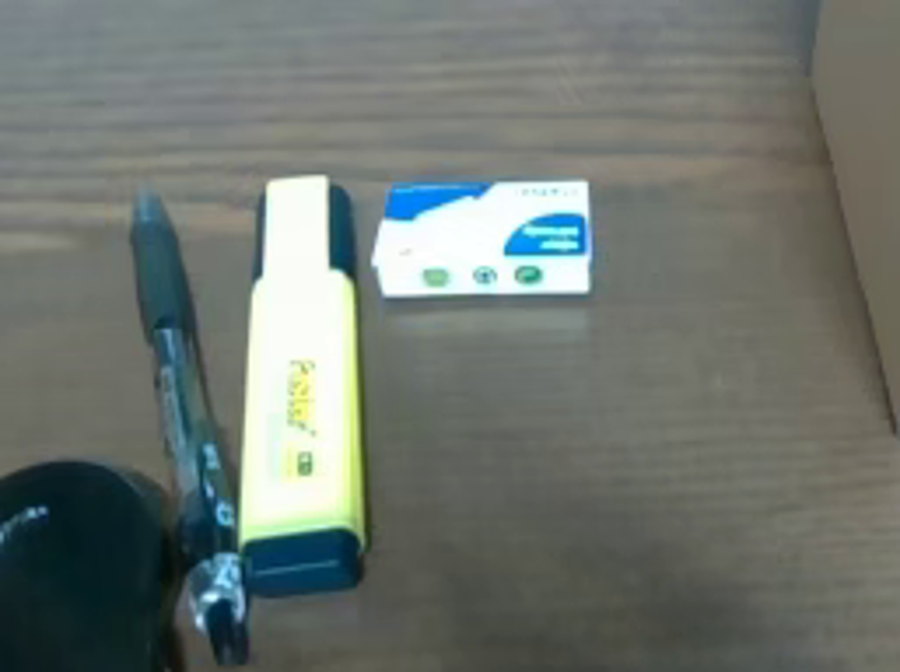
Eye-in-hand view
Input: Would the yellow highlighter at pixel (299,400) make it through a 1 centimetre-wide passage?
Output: Nope
